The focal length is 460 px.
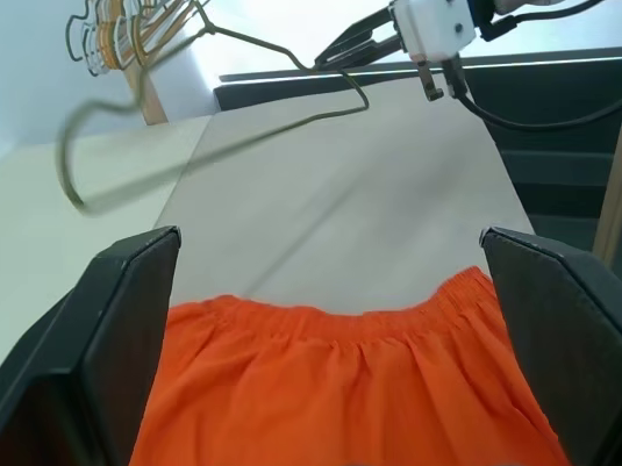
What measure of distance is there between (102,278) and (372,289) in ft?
1.114

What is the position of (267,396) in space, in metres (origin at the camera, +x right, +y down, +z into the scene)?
(-0.029, 0.111, 0.313)

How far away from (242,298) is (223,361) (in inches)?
4.03

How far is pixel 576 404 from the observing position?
7.5cm

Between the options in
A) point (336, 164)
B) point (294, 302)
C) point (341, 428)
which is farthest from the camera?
point (336, 164)

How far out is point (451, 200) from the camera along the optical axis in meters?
0.459

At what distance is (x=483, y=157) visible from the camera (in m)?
0.498

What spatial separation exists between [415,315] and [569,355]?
0.870 feet

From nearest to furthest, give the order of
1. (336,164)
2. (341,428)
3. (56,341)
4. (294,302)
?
(56,341)
(341,428)
(294,302)
(336,164)

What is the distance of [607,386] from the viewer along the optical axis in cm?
6.8

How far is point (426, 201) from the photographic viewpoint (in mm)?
467

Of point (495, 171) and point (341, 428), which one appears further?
point (495, 171)

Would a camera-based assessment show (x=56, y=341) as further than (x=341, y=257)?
No

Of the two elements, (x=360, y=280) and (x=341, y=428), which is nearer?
(x=341, y=428)

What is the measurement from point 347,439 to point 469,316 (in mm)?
111

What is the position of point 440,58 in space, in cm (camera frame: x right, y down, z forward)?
(8.7, -11.9, 31.1)

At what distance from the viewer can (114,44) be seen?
2.105ft

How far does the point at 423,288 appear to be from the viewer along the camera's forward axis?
387 mm

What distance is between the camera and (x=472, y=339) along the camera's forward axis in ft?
0.985

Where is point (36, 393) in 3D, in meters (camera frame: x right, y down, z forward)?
(-0.036, 0.021, 0.059)

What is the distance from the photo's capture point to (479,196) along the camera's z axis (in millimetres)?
451

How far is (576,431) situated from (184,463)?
0.896ft

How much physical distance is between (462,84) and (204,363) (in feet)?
0.901
